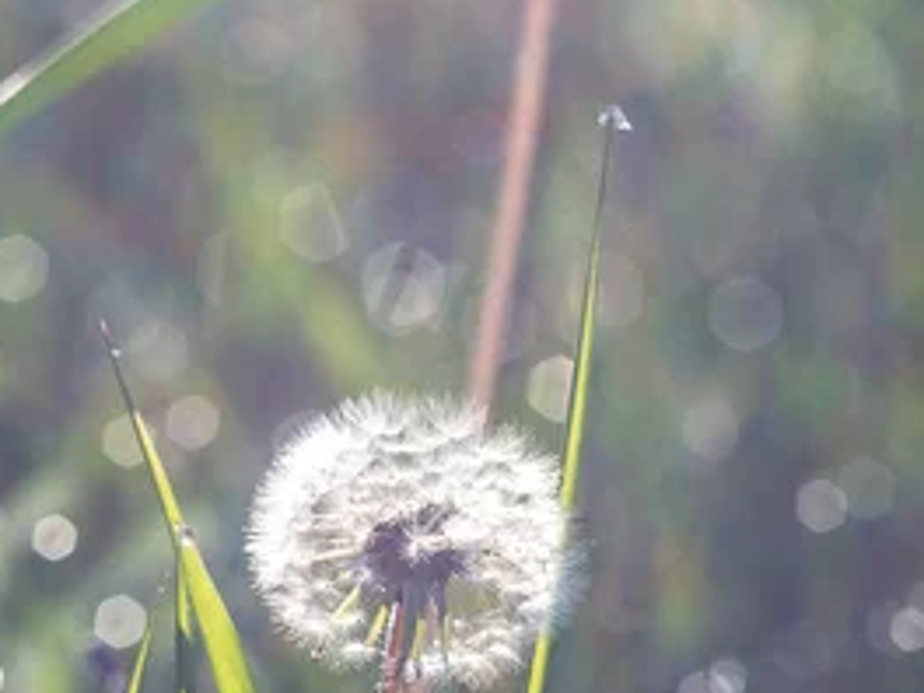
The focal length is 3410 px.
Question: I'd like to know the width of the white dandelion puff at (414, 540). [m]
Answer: 0.044 meters

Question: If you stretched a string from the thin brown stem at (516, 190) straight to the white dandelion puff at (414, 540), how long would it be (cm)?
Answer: 12.1 centimeters

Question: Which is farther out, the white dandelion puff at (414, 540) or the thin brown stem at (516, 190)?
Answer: the thin brown stem

